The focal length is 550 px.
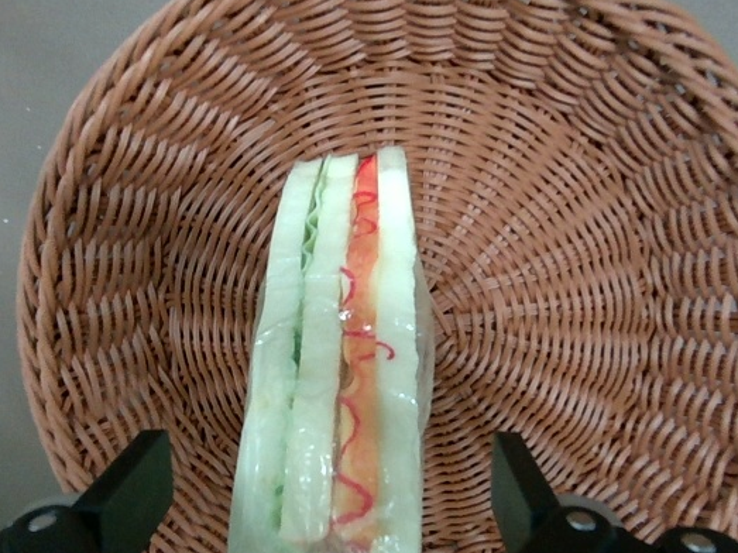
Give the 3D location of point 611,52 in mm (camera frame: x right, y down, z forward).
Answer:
(86, -80, 191)

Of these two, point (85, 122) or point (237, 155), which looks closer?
point (85, 122)

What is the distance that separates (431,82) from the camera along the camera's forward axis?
0.227 meters

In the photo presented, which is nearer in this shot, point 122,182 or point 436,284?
point 122,182

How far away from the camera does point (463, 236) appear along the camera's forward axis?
23.3 centimetres

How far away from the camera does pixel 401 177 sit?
20.1 centimetres

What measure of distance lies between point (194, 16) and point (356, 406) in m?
0.141

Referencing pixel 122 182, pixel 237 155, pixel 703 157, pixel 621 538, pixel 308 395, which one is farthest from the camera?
pixel 237 155

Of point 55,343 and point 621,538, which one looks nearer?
point 621,538

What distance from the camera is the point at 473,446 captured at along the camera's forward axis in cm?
24.7

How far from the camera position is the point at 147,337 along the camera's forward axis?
0.247m

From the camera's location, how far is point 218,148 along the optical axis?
234 millimetres

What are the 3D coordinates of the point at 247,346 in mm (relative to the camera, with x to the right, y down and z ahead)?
(-55, 31, 248)

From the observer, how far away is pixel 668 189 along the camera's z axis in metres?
0.213

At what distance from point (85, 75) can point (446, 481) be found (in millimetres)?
246

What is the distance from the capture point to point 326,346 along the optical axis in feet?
0.535

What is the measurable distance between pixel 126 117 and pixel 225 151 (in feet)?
0.149

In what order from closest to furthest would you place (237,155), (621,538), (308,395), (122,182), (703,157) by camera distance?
1. (621,538)
2. (308,395)
3. (703,157)
4. (122,182)
5. (237,155)

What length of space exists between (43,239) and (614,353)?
235mm

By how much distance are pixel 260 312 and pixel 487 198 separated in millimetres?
109

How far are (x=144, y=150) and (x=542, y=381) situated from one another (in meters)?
0.192

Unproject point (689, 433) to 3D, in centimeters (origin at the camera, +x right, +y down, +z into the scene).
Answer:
(13.0, 6.4, 22.0)

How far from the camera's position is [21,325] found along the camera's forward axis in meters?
0.209
